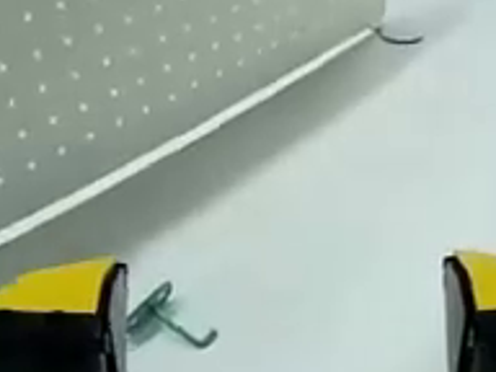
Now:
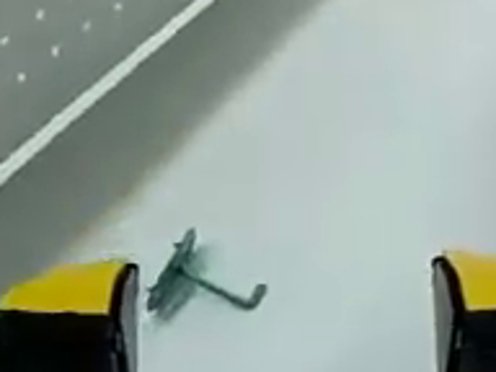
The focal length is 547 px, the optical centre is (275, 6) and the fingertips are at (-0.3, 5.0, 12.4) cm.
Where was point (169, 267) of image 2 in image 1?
[144, 304]
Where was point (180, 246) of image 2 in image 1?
[155, 292]
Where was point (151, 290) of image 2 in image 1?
[124, 321]
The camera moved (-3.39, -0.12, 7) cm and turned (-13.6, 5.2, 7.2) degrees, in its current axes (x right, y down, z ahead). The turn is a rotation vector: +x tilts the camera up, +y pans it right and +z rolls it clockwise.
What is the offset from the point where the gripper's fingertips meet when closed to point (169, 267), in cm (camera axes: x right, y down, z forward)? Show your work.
Match in image 1: (144, 304)
Lens distortion: too large to triangulate
Depth by eye ≈ 21.4 cm
Right of the camera ≈ -4.6 cm
Down from the camera ≈ 11.3 cm
Offset = (right, down, depth) - fingertips = (-4.6, 11.3, 21.4) - (-0.3, 5.0, 12.4) = (-4.3, 6.3, 9.0) cm
Between the fingers? no
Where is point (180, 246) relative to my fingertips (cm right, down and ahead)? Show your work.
Match in image 1: (155, 292)
Lens distortion: too large to triangulate
Depth by eye ≈ 22.2 cm
Right of the camera ≈ -4.2 cm
Down from the camera ≈ 10.6 cm
Offset = (right, down, depth) - fingertips = (-4.2, 10.6, 22.2) - (-0.3, 5.0, 12.4) = (-3.9, 5.6, 9.8) cm
Between the fingers? no
